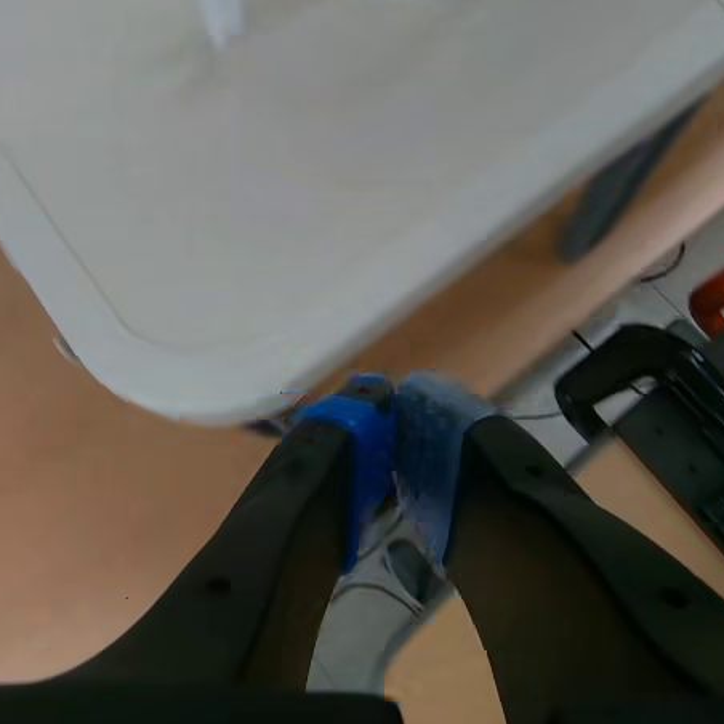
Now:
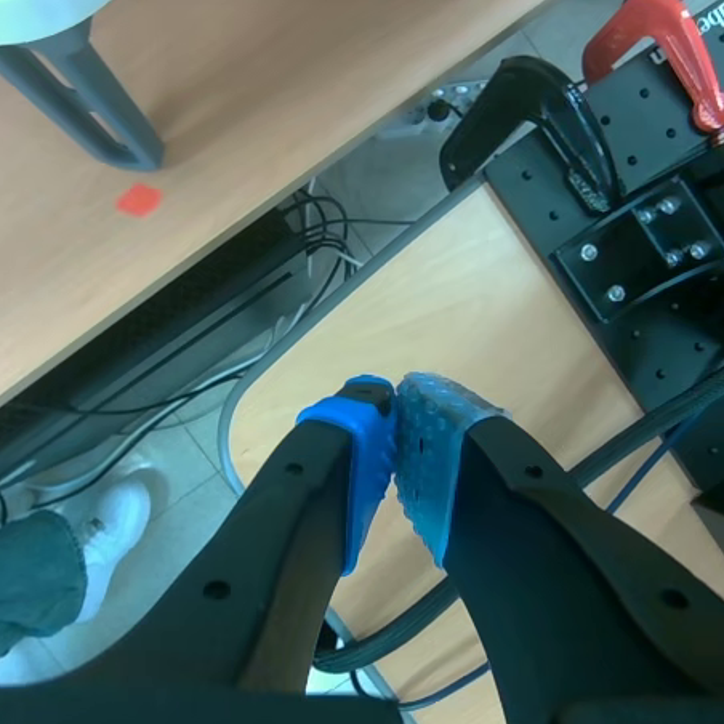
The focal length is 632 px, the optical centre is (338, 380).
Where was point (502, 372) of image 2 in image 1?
hidden
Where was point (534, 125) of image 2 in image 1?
[658, 382]
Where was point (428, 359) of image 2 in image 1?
hidden
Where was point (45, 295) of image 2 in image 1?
hidden
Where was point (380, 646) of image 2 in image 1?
out of view
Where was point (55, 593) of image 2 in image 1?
out of view
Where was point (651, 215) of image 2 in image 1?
out of view
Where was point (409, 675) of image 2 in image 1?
out of view
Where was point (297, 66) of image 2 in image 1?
[427, 340]
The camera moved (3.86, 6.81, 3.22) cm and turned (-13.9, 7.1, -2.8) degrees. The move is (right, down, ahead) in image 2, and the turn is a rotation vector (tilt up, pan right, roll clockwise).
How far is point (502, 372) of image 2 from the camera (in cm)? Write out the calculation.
Match in image 1: hidden, so can't triangulate
Estimated depth ≈ 40.1 cm
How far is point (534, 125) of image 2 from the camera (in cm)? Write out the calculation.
Match in image 1: (658, 382)
Lens distortion: small
Without the rotation = (658, 382) rotated by (13.9, -7.1, 2.8) degrees = (575, 243)
Shift in y = 243 − 125 = 118 px
Pixels from centre = 243 − 380 = -137 px
Depth = (focal length × move down − pixels from centre × move ahead) / shift = (632 × 6.81 − (-137) × 3.22) / 118 = (4303.92 − (-441.14)) / 118 = 4745.06 / 118 = 40.2 cm
